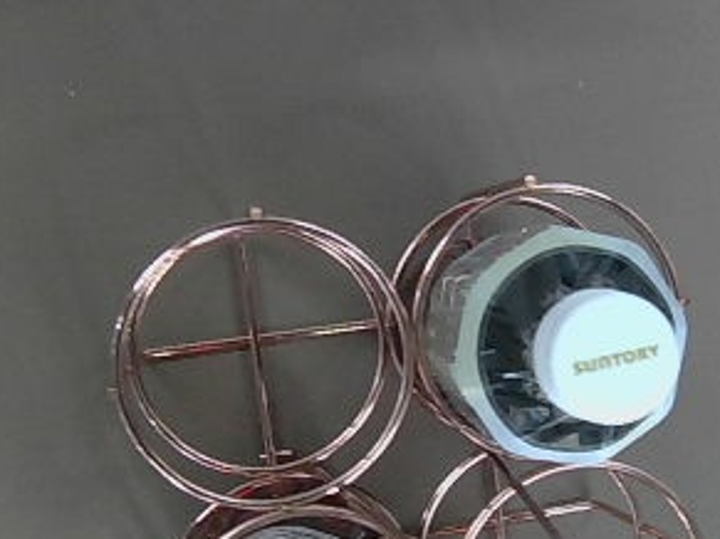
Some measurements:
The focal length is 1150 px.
Which sits closer to the camera, the spot at pixel [575, 273] or the spot at pixel [228, 520], in this frame? Use a full sentence. Of the two, the spot at pixel [575, 273] and the spot at pixel [228, 520], the one nearest the camera is the spot at pixel [575, 273].
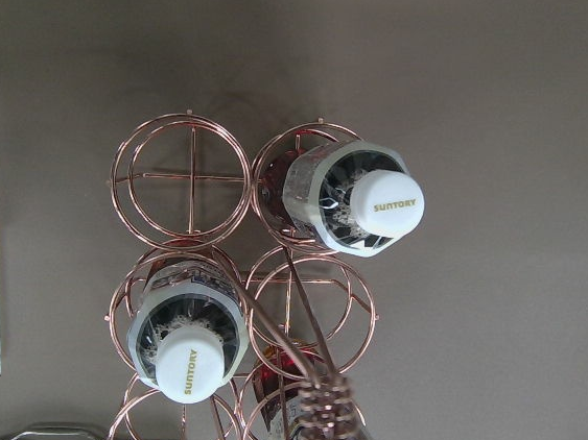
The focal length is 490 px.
Which sits closer to the camera, the spot at pixel [336, 388] or the spot at pixel [94, 228], in this frame? Use a full sentence. Of the two, the spot at pixel [336, 388] and the spot at pixel [94, 228], the one nearest the camera is the spot at pixel [336, 388].
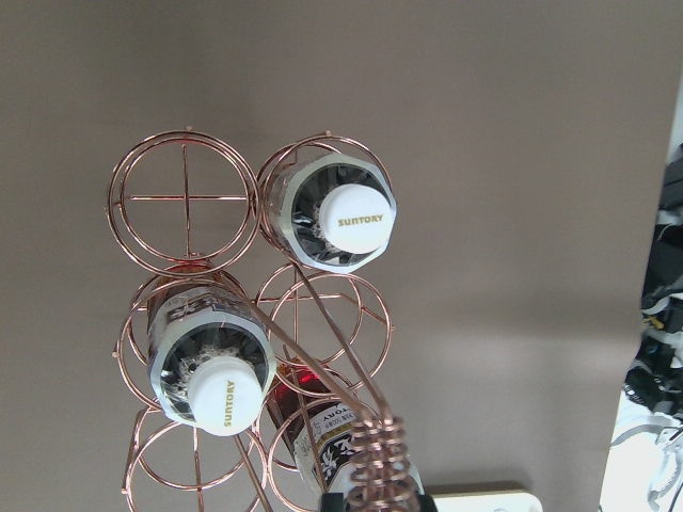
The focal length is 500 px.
Which sits closer to the camera, the spot at pixel [159, 350] or the spot at pixel [79, 291], in this frame? Use a full sentence. Of the two, the spot at pixel [159, 350] and the spot at pixel [79, 291], the one nearest the camera is the spot at pixel [159, 350].
